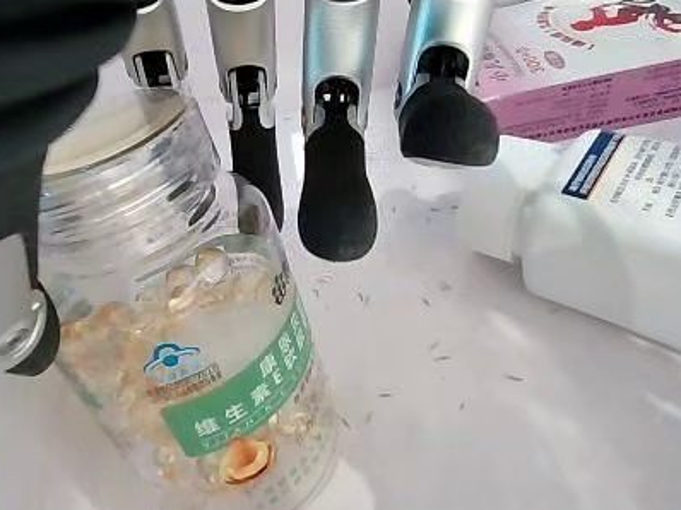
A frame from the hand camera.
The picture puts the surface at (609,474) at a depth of 0.128 meters.
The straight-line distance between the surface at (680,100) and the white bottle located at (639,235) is 0.108 meters.
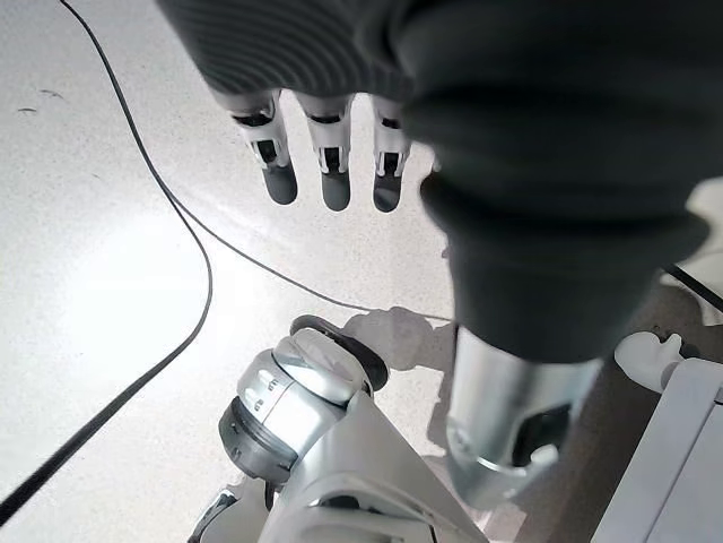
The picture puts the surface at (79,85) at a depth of 0.599 meters.
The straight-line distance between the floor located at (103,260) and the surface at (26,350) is 0.191 meters.
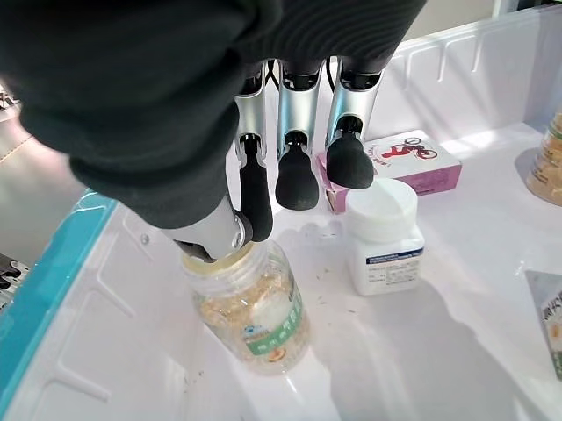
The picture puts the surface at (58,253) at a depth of 0.111 meters.
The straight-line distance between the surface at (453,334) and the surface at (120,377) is 0.168 meters.
